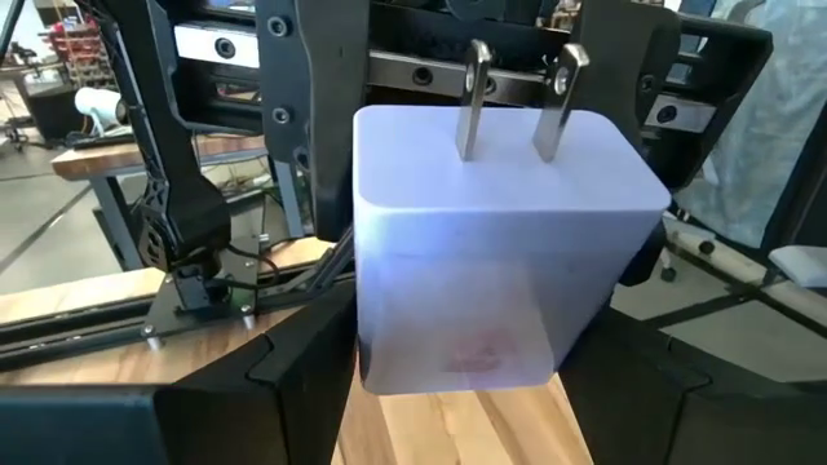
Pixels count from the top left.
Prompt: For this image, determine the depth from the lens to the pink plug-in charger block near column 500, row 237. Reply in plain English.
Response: Measured from the camera, the pink plug-in charger block near column 500, row 237 is 62 millimetres away.

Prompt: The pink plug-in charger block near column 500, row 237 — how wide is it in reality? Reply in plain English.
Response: The pink plug-in charger block near column 500, row 237 measures 45 millimetres across.

